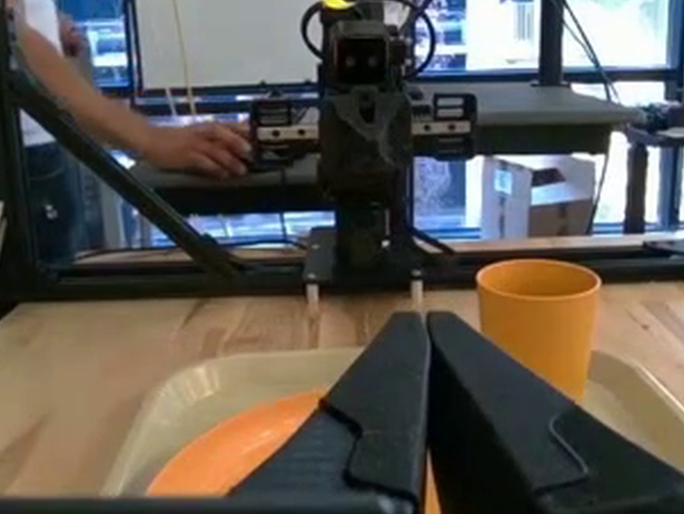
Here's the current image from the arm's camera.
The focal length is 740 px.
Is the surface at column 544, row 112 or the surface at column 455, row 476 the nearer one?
surface at column 455, row 476
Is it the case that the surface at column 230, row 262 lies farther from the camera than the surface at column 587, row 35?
no
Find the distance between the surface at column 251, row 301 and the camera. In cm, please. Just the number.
77.2
